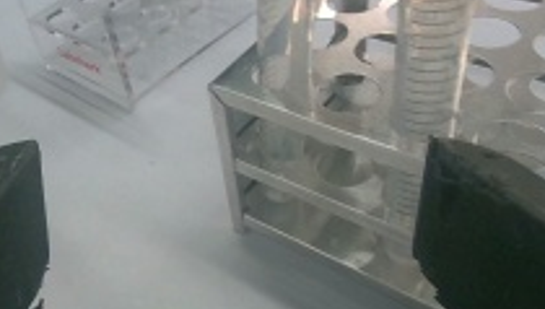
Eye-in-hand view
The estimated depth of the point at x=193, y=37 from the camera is 12.2 inches.
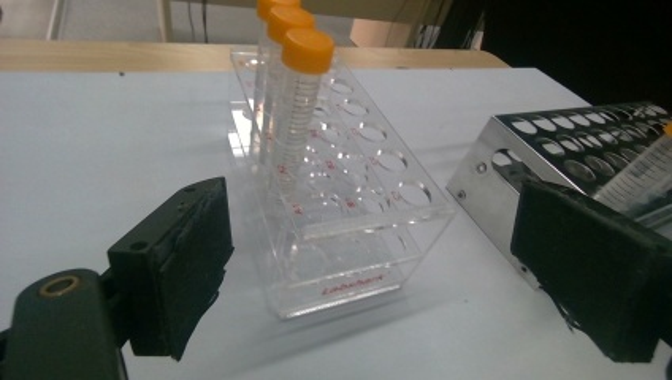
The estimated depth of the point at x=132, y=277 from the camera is 2.4 inches.
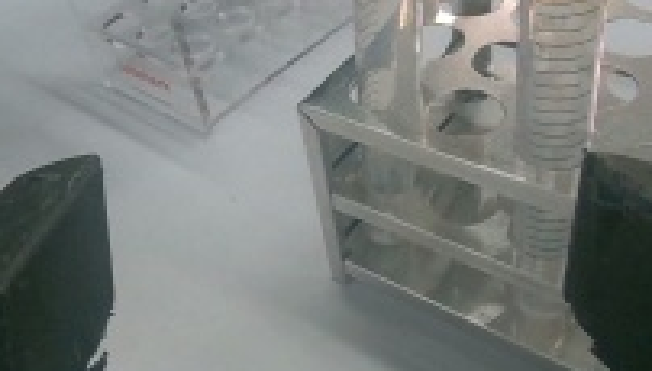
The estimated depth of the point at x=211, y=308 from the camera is 9.2 inches.
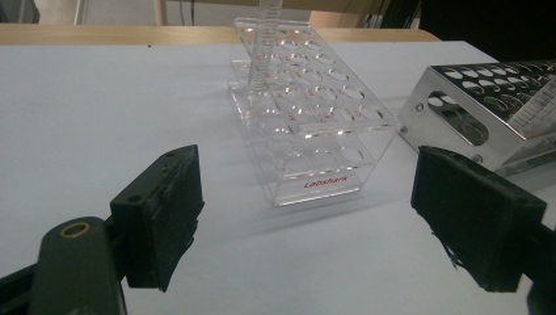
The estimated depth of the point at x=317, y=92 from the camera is 8.0 inches.
